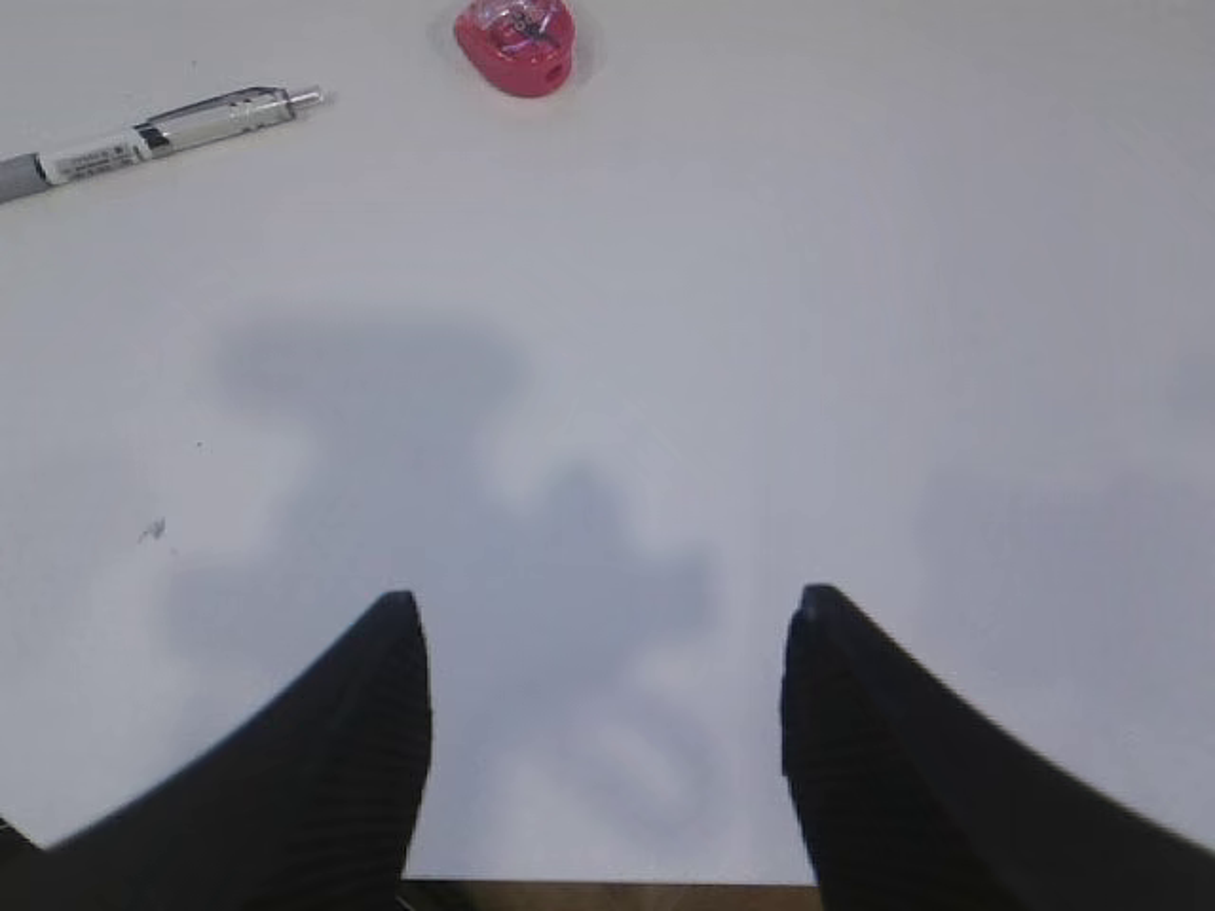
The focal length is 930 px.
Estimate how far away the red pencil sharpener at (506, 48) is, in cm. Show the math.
Real span: about 4.2 cm
Endpoints: (462, 48), (572, 48)
Span in pixels = 572 - 462 = 110 px
Distance = focal length * real span / span in pixels = 930 * 4.2 / 110 = 35.5 cm
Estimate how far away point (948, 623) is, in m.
0.303
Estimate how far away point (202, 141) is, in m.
0.326
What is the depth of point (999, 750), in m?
0.080
